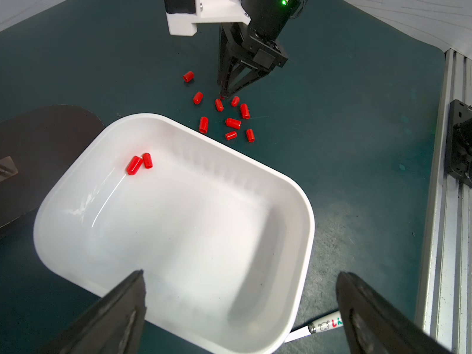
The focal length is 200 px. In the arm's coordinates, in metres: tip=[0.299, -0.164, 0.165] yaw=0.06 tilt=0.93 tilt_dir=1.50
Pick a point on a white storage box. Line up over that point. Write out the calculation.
White storage box: pixel (209, 220)
Spot straight below the gripper: (222, 278)
Gap right in the picture ≈ -0.020 m
Gap up in the picture ≈ 0.062 m
Picture right, in the arm's axes = (cos(yaw), sin(yaw)) = (cos(0.06), sin(0.06)) = (0.998, 0.060)
Picture up, in the arm's axes = (-sin(yaw), cos(yaw)) = (-0.060, 0.998)
Move = gap right × picture right + gap up × picture up = -0.020 × (0.998, 0.060) + 0.062 × (-0.060, 0.998) = (-0.024, 0.061) m
Goal = tip + move = (0.299, -0.164) + (-0.024, 0.061) = (0.275, -0.103) m
Distance to move = √((-0.024)² + 0.061²) = 0.066 m
Lined up before the move (within 0.02 m)? 0.066 ≥ 0.02, so no
